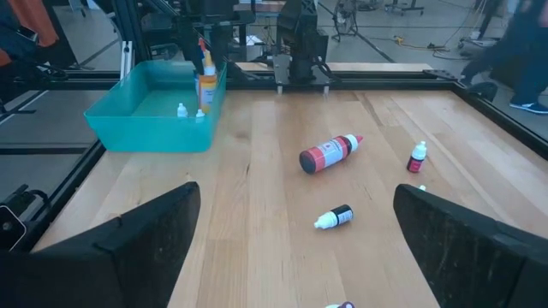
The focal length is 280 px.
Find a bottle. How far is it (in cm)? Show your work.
Location: (326, 154)
Opposite edges: (328, 142), (336, 162)
Size in pixels = √((336 - 328)² + (162 - 142)²) = 22 px
Actual size ≈ 3.1 cm
Depth = focal length · actual size / size in pixels = 280 · 3.1 / 22 = 39.5 cm
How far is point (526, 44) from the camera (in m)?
2.677
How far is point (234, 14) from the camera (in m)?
0.471
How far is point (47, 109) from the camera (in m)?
2.263
